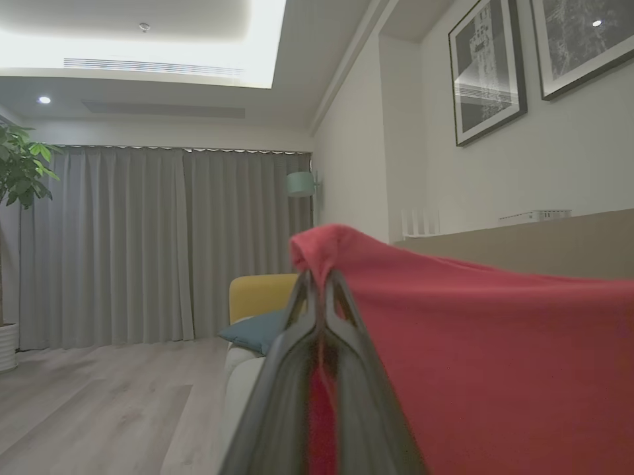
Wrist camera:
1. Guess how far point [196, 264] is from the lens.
Approx. 11.6 feet
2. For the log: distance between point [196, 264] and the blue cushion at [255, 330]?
Approx. 7.0 feet
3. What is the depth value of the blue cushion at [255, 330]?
Approx. 5.5 feet
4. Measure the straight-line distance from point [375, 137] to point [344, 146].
Approx. 2.2 feet
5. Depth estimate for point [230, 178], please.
Approx. 12.2 feet
